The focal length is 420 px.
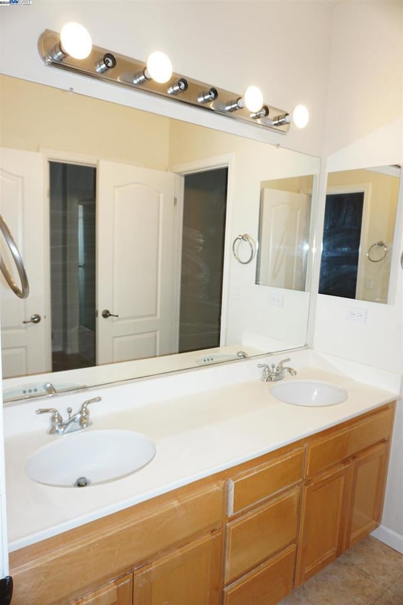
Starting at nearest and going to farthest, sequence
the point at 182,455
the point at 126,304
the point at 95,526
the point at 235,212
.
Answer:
the point at 95,526 → the point at 182,455 → the point at 126,304 → the point at 235,212

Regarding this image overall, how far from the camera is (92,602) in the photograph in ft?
3.69

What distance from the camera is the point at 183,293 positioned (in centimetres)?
198

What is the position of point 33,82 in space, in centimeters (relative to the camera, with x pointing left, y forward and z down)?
(57, 140, -74)

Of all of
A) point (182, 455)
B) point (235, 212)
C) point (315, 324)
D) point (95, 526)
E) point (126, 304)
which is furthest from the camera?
point (315, 324)

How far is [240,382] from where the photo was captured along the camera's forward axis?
2148 millimetres

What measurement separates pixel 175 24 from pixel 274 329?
154cm

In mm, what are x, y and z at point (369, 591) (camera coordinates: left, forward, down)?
(-779, 1936, 1340)

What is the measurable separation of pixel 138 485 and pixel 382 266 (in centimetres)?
164

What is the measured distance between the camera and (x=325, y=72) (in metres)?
2.32

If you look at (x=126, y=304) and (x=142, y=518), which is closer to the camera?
(x=142, y=518)

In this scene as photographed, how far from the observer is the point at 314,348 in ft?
8.25

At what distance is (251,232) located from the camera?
2199 mm

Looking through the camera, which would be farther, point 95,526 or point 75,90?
point 75,90

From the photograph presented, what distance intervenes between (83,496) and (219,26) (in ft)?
6.27

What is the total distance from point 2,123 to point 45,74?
0.23 metres

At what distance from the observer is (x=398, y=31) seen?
80.8 inches

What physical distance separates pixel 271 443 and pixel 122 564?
0.62 m

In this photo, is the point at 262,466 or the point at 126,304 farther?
the point at 126,304

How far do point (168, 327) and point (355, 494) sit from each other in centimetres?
120

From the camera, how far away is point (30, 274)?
152 centimetres

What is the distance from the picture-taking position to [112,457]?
58.3 inches

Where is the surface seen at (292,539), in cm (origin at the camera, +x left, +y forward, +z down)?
(-37, 170, 96)
